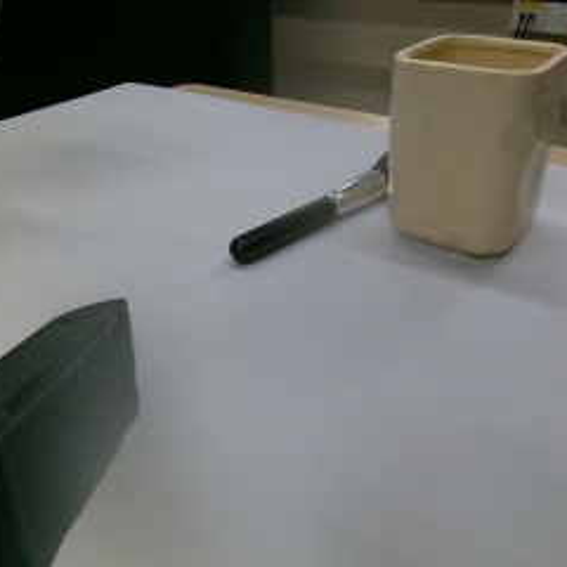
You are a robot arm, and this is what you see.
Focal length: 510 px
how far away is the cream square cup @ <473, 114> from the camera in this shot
roughly 10.2 inches

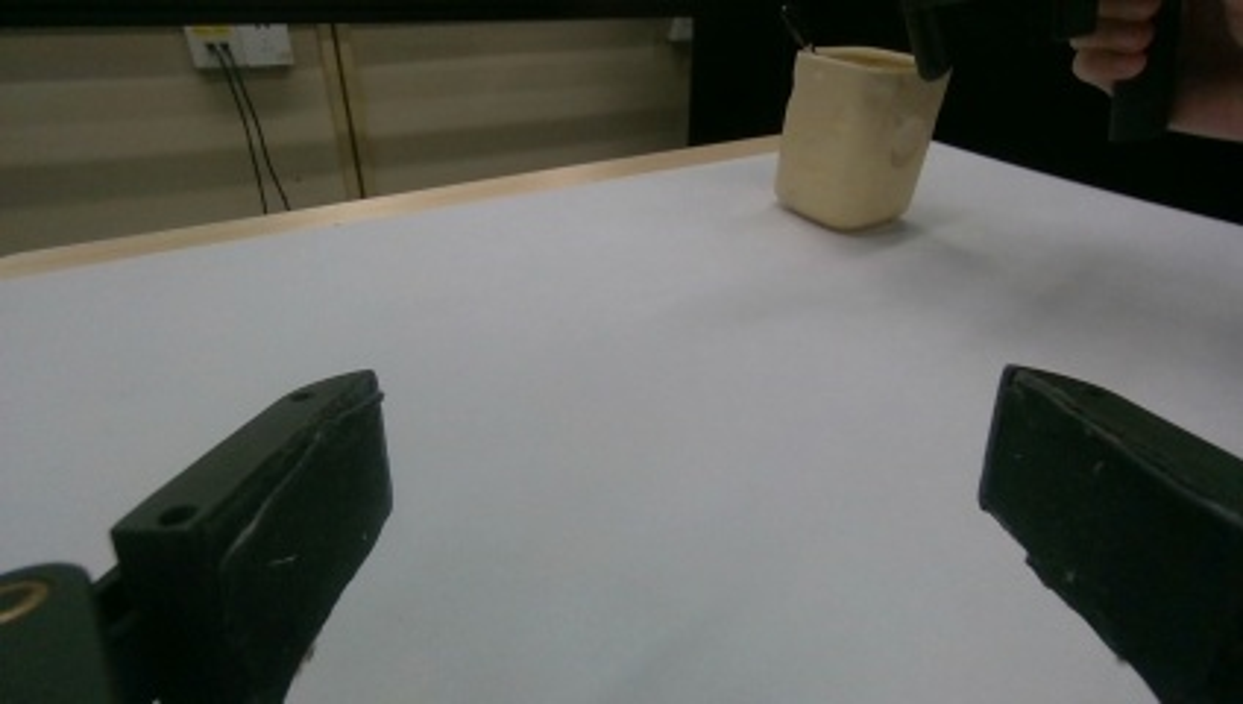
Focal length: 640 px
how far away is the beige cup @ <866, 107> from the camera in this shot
roughly 15.8 inches

